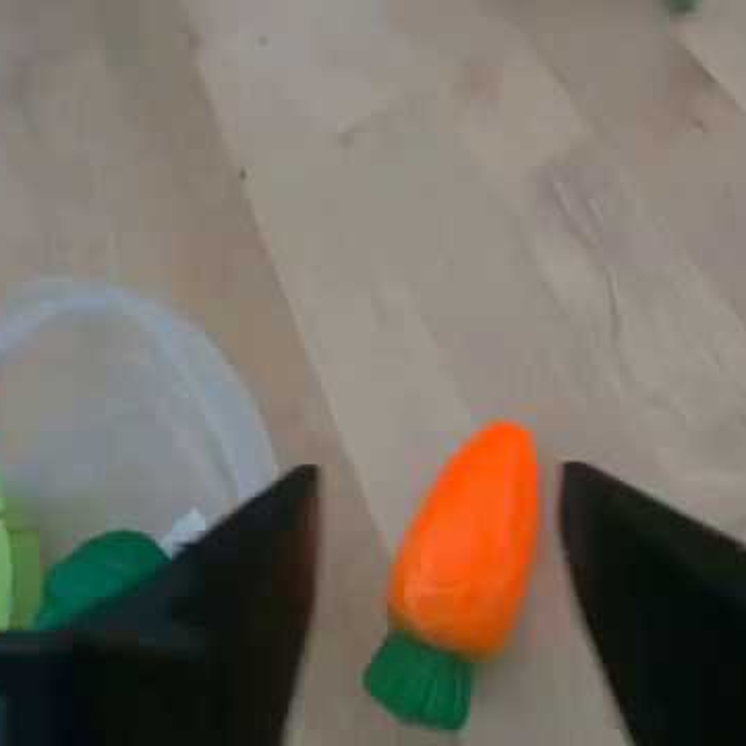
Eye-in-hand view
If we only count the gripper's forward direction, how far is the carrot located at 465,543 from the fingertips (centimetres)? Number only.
6.6
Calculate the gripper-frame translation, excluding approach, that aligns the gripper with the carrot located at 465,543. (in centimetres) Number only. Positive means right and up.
[+1.5, -5.6]
